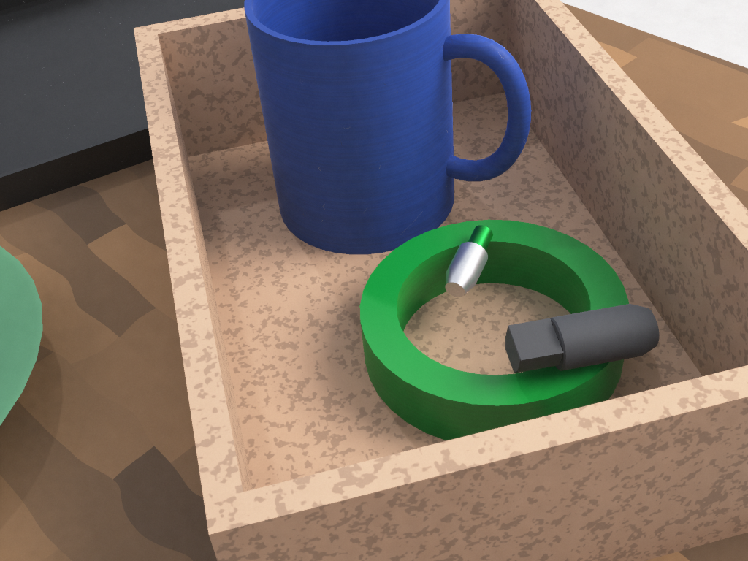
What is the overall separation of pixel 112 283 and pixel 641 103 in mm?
247

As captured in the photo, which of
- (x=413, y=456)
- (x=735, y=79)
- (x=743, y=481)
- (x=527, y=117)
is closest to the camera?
(x=413, y=456)

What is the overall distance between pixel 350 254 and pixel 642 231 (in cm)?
13.1

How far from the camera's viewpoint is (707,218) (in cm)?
35.1

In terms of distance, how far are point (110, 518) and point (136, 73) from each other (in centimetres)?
31.9

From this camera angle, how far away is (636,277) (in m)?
0.425

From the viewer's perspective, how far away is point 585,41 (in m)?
0.439

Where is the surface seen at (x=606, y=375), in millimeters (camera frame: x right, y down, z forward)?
(86, 35, 364)

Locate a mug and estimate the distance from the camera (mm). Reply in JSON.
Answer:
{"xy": [370, 116], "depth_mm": 404}

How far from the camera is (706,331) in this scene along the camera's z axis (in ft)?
1.219

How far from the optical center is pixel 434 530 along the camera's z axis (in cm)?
28.7

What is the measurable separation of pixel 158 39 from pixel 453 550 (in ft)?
0.958

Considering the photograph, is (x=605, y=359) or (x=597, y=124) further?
(x=597, y=124)

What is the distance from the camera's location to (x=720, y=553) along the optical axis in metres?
0.330

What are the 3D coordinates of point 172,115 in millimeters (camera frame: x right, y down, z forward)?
(-86, -70, 419)

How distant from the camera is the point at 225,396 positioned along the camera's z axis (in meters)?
0.298

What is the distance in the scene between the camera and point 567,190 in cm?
47.7

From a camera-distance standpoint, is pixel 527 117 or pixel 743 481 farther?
pixel 527 117
